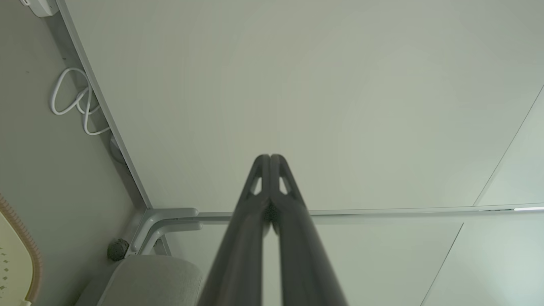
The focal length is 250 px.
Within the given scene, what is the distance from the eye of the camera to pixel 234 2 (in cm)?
52.7

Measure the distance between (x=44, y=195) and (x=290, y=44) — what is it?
67.9 cm

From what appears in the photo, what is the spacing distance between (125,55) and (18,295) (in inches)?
20.26

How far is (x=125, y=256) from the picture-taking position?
80.5 cm

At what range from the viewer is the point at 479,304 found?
1.14 meters

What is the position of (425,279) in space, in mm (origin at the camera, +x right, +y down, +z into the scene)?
(672, 555, 1061)

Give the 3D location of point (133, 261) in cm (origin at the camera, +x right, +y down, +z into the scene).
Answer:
(-37.5, 29.3, 67.3)

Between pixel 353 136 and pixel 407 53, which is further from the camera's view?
pixel 353 136

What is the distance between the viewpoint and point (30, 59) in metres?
0.53

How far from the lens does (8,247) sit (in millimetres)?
370

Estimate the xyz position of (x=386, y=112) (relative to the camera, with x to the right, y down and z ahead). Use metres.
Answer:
(0.317, -0.111, 0.669)

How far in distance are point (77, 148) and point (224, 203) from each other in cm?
46.8

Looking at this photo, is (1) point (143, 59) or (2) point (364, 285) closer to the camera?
(1) point (143, 59)

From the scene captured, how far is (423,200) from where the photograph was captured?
33.81 inches

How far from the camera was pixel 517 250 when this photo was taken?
90.0 cm

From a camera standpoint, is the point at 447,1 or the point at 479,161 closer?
the point at 447,1

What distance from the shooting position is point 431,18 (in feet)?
1.75

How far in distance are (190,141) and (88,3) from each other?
406 mm

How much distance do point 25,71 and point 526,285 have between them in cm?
193.9

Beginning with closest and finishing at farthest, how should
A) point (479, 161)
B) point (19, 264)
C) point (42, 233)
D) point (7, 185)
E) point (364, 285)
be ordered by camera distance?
point (19, 264)
point (7, 185)
point (42, 233)
point (479, 161)
point (364, 285)

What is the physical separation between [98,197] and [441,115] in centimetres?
102.4

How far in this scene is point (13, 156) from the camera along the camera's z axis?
0.50 metres

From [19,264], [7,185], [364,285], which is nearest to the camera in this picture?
[19,264]
